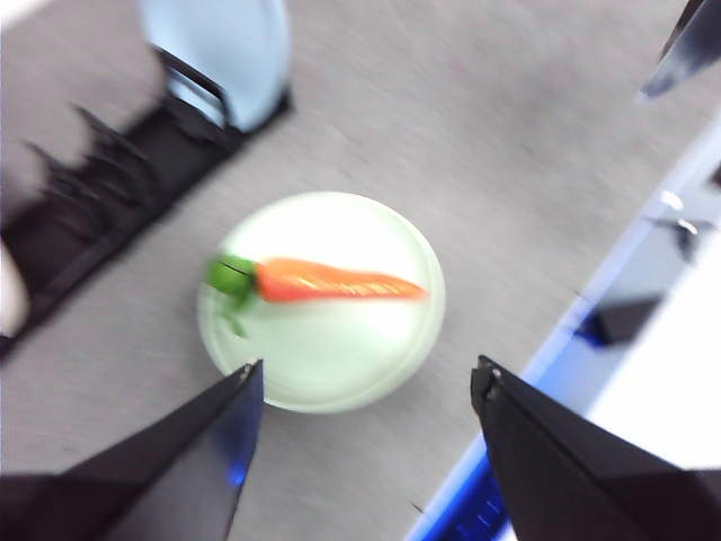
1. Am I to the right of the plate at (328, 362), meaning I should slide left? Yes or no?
yes
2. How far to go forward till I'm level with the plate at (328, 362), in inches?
Looks like 10 inches.
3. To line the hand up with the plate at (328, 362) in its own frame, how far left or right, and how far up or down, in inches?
It's 1 inch to the left and 6 inches down in the gripper's frame.
